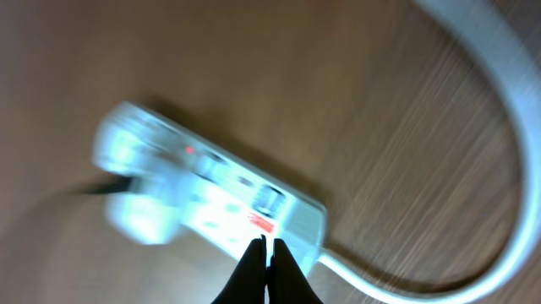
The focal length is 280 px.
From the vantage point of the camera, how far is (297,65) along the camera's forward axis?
0.710 ft

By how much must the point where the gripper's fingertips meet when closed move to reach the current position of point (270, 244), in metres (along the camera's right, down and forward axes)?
(0.003, 0.036, 0.112)

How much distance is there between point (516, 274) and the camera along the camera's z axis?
0.175m

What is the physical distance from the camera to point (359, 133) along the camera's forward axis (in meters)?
0.204

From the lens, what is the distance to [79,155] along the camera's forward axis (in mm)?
310

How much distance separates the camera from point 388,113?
19.6 cm

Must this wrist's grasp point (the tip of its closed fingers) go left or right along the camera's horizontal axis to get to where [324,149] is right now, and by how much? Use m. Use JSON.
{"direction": "right", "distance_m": 0.044}

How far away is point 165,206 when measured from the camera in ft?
0.656

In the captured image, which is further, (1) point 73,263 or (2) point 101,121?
(1) point 73,263

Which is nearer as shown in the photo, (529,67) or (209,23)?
(529,67)

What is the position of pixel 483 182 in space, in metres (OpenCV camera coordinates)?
(0.142, 0.021, 0.179)

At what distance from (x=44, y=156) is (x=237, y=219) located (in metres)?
0.279

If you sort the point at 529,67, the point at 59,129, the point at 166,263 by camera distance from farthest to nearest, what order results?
1. the point at 59,129
2. the point at 166,263
3. the point at 529,67

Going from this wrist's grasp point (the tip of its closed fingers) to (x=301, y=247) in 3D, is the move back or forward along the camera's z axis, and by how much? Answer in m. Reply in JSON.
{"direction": "forward", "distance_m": 0.106}

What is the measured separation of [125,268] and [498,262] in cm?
33.2

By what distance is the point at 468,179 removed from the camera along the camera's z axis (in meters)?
0.181

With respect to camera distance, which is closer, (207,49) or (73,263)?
(207,49)

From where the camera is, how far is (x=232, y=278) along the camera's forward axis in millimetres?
65

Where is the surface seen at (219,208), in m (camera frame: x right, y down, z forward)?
(-0.039, 0.046, 0.220)

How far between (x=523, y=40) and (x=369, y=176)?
0.405ft

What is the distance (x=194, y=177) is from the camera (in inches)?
8.64

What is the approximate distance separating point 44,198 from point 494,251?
45.5 cm

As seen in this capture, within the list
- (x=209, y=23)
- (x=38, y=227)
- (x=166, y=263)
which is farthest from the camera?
(x=38, y=227)

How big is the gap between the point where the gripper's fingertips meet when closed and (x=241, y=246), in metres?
0.132

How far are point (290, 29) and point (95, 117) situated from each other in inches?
9.07

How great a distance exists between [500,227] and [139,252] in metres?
0.312

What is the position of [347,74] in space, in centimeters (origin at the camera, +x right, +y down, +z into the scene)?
(6.0, -5.7, 20.4)
